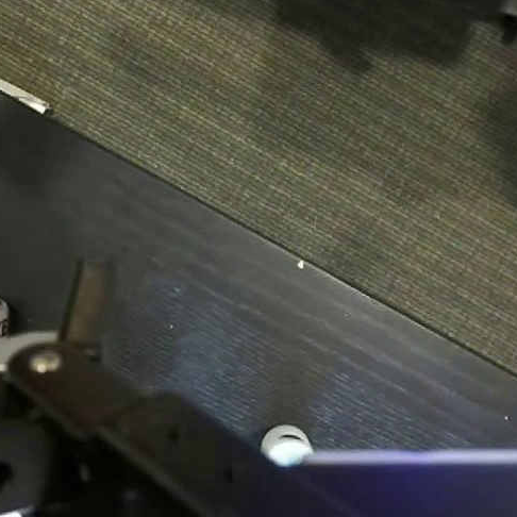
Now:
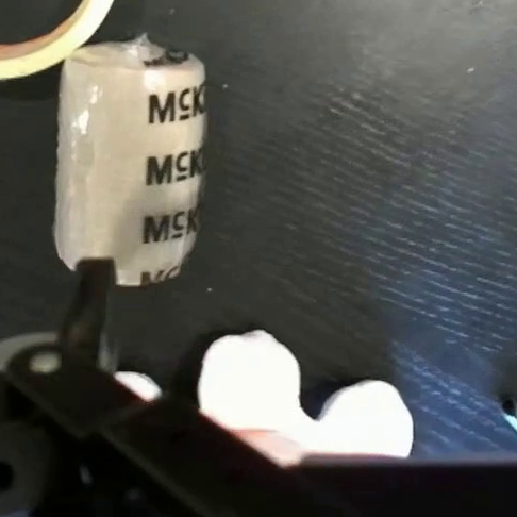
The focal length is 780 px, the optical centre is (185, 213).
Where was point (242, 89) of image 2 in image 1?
[38, 322]
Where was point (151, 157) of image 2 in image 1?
out of view
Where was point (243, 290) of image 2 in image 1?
hidden
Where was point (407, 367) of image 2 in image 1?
hidden
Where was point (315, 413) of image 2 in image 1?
out of view
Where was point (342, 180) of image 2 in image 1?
hidden
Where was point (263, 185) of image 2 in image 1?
hidden
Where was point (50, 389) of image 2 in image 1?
on the gripper
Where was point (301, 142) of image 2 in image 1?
hidden
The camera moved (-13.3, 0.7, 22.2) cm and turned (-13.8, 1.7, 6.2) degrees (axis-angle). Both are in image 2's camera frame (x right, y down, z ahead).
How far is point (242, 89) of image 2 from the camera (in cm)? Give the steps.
Match in image 1: (38, 322)
Lens distortion: small
Corrected for the turn = (38, 322) rotated by (13.8, -1.7, -6.2) degrees = (17, 150)
Parallax in x = 17 − 242 = -225 px
Pixels from centre = 17 − 185 = -168 px
Depth = (focal length × move right − pixels from centre × move ahead) ÷ parallax = (780 × (-13.3) − (-168) × 22.2) ÷ (-225) = (-10374 − (-3729.6)) ÷ (-225) = -6644.4 ÷ (-225) = 29.5 cm
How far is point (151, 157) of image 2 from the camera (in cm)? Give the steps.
Match in image 1: out of view, so can't triangulate
Estimated depth ≈ 25.8 cm
